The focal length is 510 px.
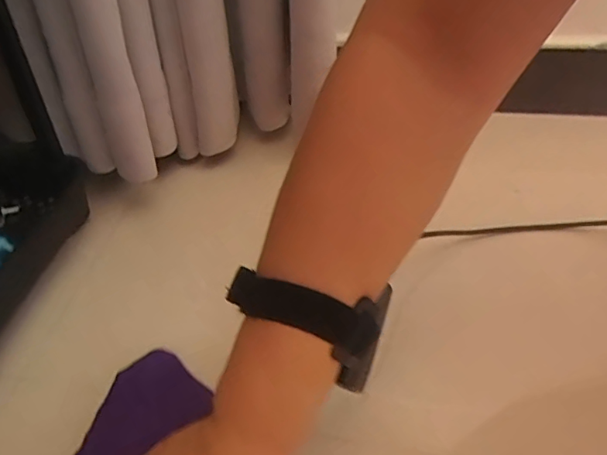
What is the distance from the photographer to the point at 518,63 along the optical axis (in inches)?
9.45

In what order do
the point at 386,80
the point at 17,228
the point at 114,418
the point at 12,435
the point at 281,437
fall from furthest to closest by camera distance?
the point at 17,228
the point at 12,435
the point at 114,418
the point at 281,437
the point at 386,80

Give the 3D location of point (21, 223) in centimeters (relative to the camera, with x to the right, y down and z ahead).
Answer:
(-27.0, -0.4, 45.8)

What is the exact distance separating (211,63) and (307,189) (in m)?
0.30

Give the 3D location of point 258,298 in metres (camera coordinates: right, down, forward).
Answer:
(-0.024, 0.038, 0.268)

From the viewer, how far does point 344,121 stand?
240 mm

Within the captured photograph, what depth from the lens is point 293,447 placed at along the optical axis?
254 mm

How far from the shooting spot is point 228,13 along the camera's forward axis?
0.49 metres

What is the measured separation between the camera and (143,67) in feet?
1.48

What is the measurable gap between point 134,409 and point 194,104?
32.3 cm

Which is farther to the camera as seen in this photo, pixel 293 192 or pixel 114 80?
pixel 114 80

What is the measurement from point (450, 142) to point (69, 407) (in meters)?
0.33

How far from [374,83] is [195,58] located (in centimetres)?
30.9

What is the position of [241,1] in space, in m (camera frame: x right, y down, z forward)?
(-0.060, -0.214, 0.482)

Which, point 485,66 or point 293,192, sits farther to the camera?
point 293,192

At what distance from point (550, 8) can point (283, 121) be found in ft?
1.28

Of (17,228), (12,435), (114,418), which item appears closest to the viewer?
(114,418)

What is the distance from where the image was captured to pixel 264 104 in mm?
573

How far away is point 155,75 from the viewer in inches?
18.40

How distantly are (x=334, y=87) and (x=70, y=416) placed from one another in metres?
0.31

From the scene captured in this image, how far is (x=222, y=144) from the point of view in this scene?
551 millimetres

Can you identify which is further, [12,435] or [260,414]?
[12,435]

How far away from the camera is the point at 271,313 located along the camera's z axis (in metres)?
0.26
